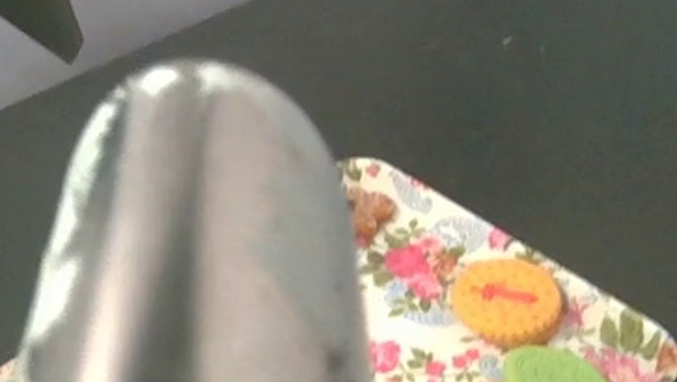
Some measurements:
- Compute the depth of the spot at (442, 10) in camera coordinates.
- From where the picture was taken, the spot at (442, 10) is about 63.5 cm away.
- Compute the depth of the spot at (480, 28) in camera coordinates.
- From where the picture was taken, the spot at (480, 28) is about 61.0 cm away.
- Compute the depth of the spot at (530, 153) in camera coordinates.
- From where the picture was taken, the spot at (530, 153) is about 49.5 cm away.
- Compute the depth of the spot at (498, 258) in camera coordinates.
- From where the picture was taken, the spot at (498, 258) is about 42.0 cm away.
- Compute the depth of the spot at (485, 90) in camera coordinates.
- From where the picture was taken, the spot at (485, 90) is about 55.1 cm away.
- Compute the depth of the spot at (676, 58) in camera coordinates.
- From where the picture was taken, the spot at (676, 58) is about 55.7 cm away.
